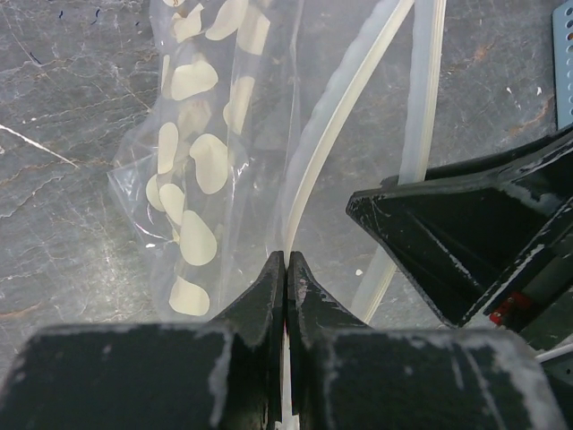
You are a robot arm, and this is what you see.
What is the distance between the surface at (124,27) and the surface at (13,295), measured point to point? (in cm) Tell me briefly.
Straight-line distance, the surface at (124,27) to the surface at (13,295): 24.0 centimeters.
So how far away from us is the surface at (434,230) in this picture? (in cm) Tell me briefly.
The surface at (434,230) has a depth from the camera of 15.2 centimeters.
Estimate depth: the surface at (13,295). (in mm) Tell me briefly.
From where the picture was taken, the surface at (13,295) is about 276 millimeters away.
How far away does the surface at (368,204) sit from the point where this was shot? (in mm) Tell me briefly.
In camera coordinates, the surface at (368,204) has a depth of 173 millimeters.
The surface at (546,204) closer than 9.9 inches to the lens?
Yes
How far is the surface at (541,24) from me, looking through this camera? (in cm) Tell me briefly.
Relative to the camera, the surface at (541,24) sits at a depth of 42.7 centimeters.
